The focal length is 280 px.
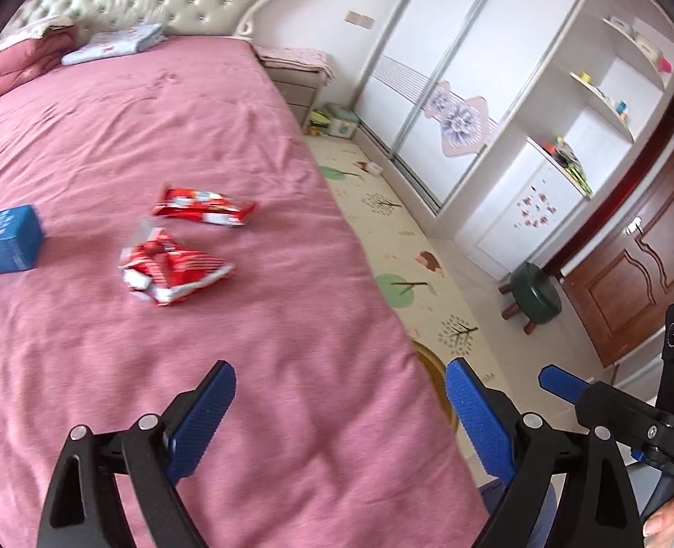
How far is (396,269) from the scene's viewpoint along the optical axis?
115.6cm

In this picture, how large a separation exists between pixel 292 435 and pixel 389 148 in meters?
1.743

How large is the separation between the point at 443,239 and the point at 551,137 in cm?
86.8

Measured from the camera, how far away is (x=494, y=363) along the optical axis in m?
1.024

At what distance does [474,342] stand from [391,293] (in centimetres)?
41.9

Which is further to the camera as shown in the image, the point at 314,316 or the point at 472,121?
the point at 472,121

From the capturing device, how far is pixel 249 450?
15.2cm

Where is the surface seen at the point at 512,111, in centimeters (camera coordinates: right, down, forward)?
(73.7, -70.0, 88.6)

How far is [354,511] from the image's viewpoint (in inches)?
5.50

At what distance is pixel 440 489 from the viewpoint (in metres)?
0.167

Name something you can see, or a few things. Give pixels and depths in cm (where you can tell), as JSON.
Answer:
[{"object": "crumpled red wrapper", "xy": [173, 273], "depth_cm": 19.1}, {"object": "blue box", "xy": [3, 246]}, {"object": "flatter red wrapper", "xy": [203, 207], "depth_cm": 24.8}, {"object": "pink bedspread", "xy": [109, 347], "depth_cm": 15.3}]

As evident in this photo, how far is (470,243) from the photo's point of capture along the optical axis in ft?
4.680

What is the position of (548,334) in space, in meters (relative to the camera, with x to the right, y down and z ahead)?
(1.319, 0.363, 1.379)

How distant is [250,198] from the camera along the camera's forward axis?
312 millimetres

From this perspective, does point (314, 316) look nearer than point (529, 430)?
No

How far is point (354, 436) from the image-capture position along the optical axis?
0.607 feet

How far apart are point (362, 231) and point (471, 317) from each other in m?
0.620
